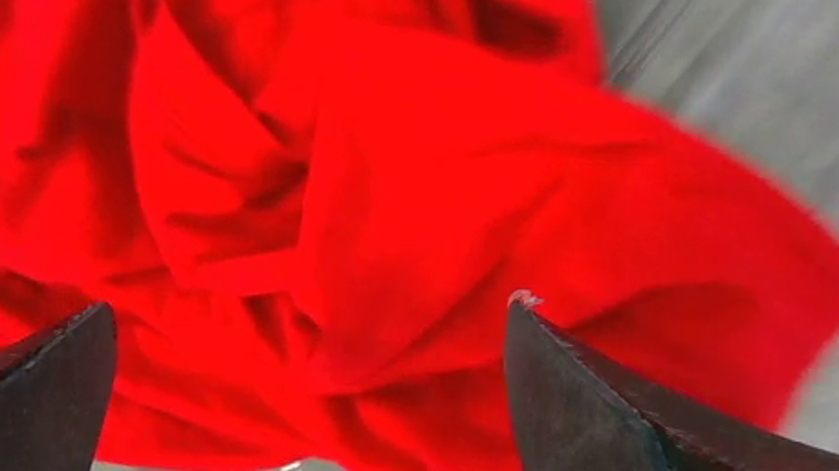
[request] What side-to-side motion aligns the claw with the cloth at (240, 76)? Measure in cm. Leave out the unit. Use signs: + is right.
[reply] -2.3
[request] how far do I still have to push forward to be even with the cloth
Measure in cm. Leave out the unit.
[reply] 9.6
